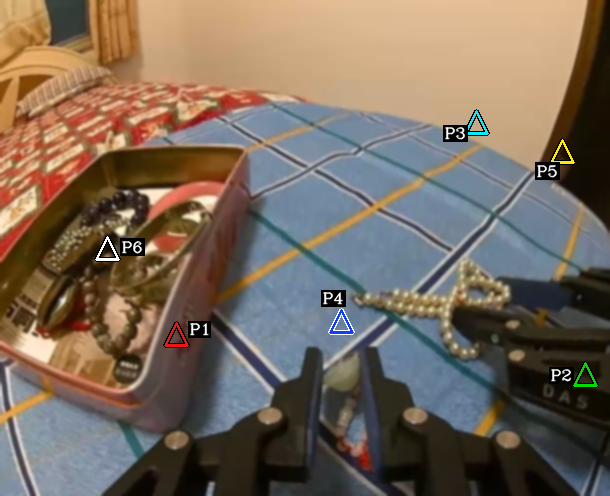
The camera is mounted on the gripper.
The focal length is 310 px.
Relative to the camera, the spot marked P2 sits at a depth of 69 mm.
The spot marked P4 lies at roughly 168 mm from the camera.
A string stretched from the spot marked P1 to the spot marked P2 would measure 168 mm.
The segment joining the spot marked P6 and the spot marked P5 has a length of 1364 mm.
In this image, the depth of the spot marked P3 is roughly 1033 mm.
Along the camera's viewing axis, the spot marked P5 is 841 mm out.
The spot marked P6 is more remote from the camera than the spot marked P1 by 52 mm.
